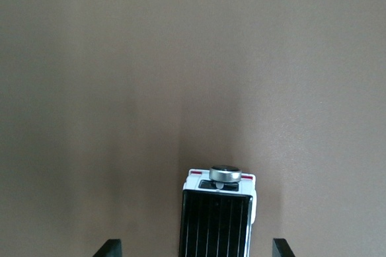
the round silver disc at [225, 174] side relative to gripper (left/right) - right
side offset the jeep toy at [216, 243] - right: 1.2 cm
